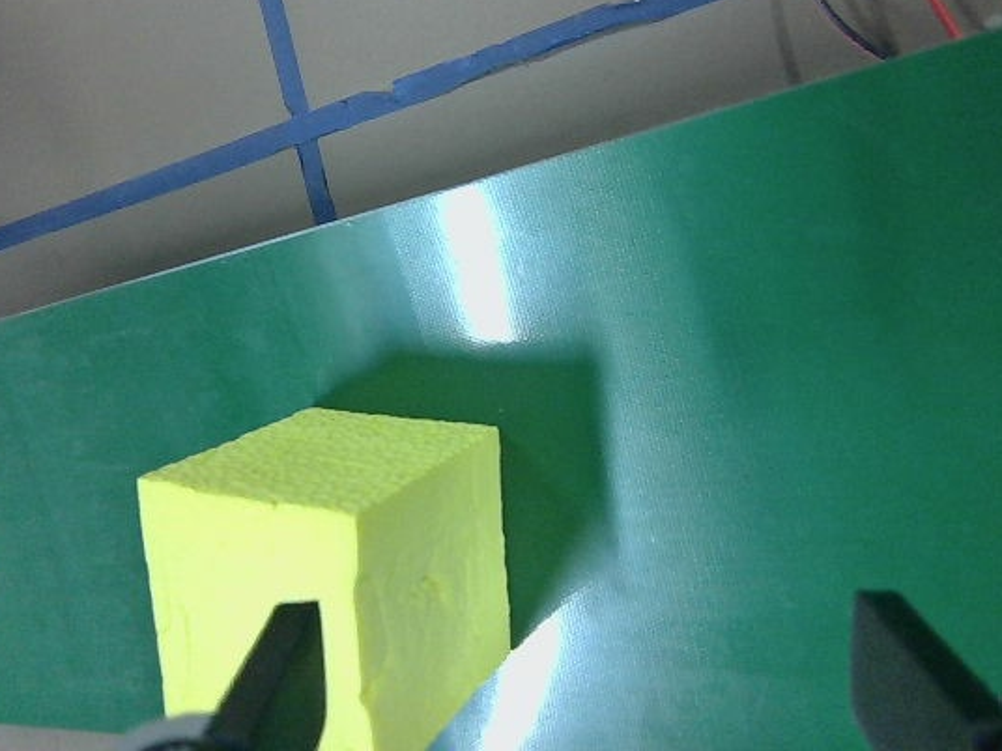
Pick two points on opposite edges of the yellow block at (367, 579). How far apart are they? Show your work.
Actual size: about 8.6 cm
Edges: (150, 592), (505, 571)
Size in pixels = sqrt((505 - 150)^2 + (592 - 571)^2) = 356 px
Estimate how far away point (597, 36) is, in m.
0.27
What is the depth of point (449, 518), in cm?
20.4
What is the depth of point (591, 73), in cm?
26.8
